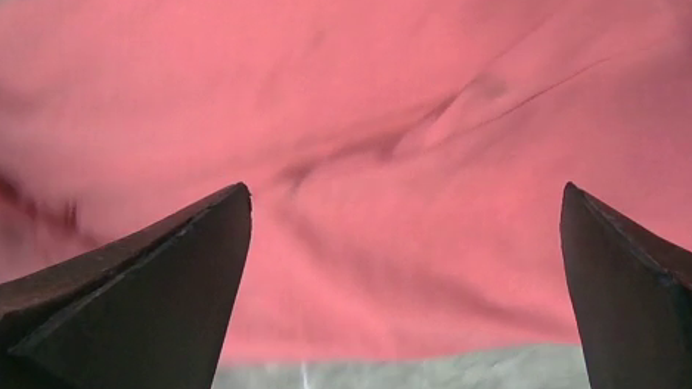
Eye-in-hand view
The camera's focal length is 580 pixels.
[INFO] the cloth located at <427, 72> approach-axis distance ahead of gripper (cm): 8.6
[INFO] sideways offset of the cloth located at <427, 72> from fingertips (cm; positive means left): -0.6
